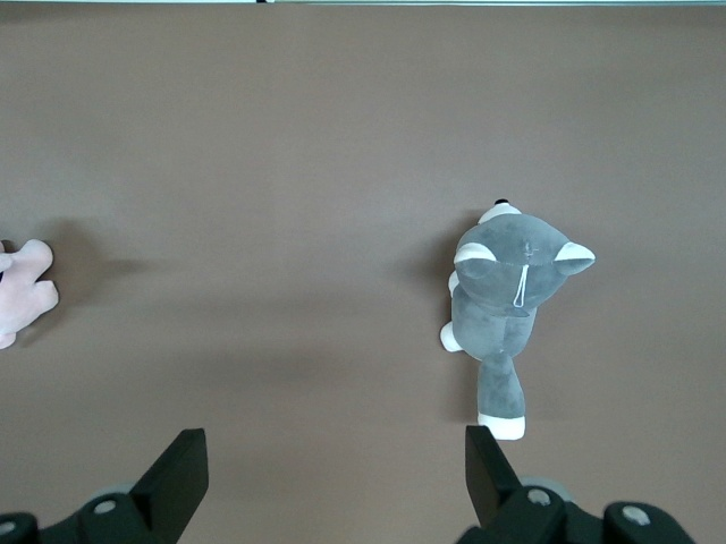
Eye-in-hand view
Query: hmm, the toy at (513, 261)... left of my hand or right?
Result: right
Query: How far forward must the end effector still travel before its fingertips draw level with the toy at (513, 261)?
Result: ~0.277 m
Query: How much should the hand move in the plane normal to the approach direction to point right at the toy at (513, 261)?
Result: 0.160 m to the right / 0.040 m up
